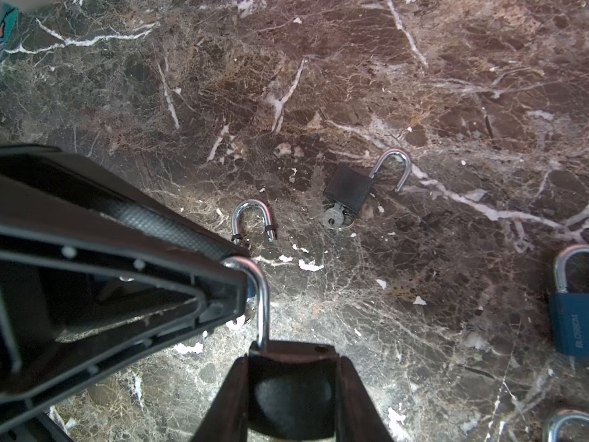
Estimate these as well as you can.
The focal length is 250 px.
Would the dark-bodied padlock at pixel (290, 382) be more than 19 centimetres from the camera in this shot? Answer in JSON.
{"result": false}
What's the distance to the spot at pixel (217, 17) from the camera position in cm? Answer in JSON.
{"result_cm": 27.4}
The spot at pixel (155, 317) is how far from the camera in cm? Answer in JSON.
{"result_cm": 7.8}
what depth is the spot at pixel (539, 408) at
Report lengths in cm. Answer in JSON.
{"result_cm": 15.7}
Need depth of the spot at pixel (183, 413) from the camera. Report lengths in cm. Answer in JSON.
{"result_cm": 21.6}
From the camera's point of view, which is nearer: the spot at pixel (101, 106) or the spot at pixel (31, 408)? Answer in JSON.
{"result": "spot at pixel (31, 408)"}
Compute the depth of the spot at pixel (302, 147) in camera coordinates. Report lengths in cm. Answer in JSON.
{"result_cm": 22.5}
